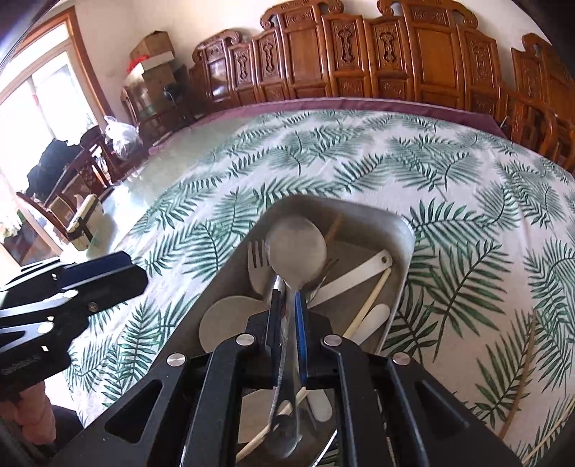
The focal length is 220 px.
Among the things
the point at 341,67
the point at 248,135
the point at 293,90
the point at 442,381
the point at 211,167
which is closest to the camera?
the point at 442,381

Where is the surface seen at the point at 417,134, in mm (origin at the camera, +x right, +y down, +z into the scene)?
(252, -209, 334)

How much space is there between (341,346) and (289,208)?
140mm

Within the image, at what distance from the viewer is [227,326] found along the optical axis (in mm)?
152

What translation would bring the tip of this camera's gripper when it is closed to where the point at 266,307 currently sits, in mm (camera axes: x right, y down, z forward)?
(-17, 15, 40)

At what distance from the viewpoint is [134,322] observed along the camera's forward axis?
207mm

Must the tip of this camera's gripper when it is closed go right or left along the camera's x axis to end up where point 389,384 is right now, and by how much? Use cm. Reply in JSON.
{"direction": "right", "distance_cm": 3.5}

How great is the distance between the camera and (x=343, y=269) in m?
0.19

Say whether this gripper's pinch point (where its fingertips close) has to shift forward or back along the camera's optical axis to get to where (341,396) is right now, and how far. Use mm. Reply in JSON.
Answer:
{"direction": "back", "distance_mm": 75}

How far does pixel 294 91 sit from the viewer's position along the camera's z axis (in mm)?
1082

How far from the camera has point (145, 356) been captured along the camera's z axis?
17.8cm

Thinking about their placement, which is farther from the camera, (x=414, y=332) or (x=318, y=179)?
(x=318, y=179)

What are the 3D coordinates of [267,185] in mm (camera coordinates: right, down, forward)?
(-27, -83, 316)

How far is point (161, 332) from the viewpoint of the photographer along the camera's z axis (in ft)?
0.64

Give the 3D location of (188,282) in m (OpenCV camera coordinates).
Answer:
(-0.111, 0.045, 0.232)

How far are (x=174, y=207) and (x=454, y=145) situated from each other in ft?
1.71

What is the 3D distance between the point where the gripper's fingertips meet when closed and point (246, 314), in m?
0.05

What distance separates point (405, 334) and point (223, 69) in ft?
5.82

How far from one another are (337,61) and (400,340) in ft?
4.12

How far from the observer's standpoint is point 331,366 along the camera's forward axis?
0.07 meters

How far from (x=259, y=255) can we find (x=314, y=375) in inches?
4.85

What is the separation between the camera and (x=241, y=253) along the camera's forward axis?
0.17 m

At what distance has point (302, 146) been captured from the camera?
380mm

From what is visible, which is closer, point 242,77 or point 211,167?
point 211,167

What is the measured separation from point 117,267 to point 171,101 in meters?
1.78

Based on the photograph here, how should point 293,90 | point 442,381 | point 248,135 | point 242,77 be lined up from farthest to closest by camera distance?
point 242,77 → point 293,90 → point 248,135 → point 442,381
